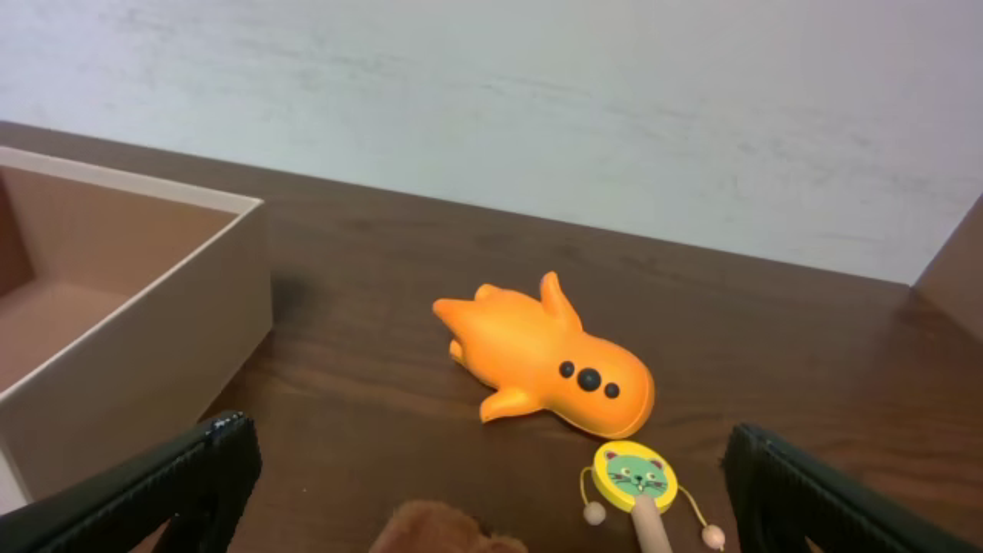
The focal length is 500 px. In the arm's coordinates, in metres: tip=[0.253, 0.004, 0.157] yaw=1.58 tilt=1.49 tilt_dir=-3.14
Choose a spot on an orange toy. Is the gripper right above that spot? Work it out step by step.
Orange toy: at (555, 369)
Where the gripper would land: below the image
Error right in the image ≈ 0.053 m
Error up in the image ≈ 0.172 m
Image right, in the arm's axes = (cos(yaw), sin(yaw)) = (cos(1.58), sin(1.58)) = (-0.009, 1.000)
Image up, in the arm's axes = (-sin(yaw), cos(yaw)) = (-1.000, -0.009)
Move = error right · image right + error up · image up = 0.053 · (-0.009, 1.000) + 0.172 · (-1.000, -0.009) = (-0.172, 0.051) m
New position = tip + move = (0.253, 0.004) + (-0.172, 0.051) = (0.081, 0.055) m
Length of the move = √((-0.172)² + 0.051²) = 0.179 m
Lined up (within 0.02 m)? 0.179 ≥ 0.02, so no
